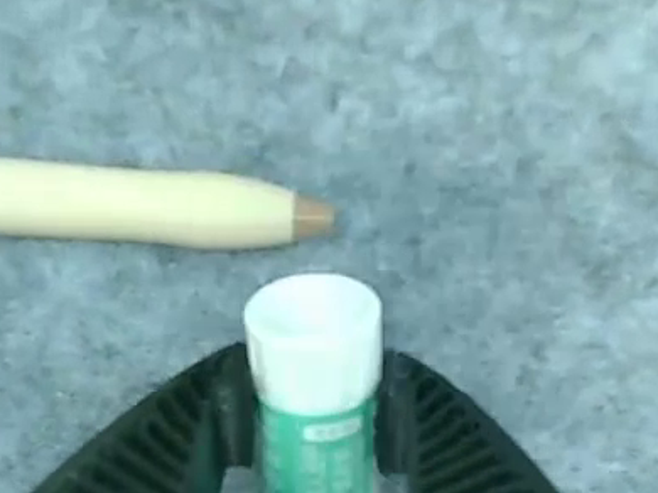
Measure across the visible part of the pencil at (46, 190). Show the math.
Actual span: about 1.1 cm
Endpoints: (43, 236), (48, 162)
Span in the image = sqrt((48 - 43)^2 + (236 - 162)^2) = 74 px
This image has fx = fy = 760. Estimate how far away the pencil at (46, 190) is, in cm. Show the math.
Depth = focal length * actual span / span in the image = 760 * 1.1 / 74 = 11.3 cm
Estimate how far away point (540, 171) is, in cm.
11.1
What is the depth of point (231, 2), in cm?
10.2
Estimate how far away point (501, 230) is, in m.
0.116
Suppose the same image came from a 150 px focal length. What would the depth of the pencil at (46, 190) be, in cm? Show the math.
Depth = focal length * actual span / span in the image = 150 * 1.1 / 74 = 2.2 cm
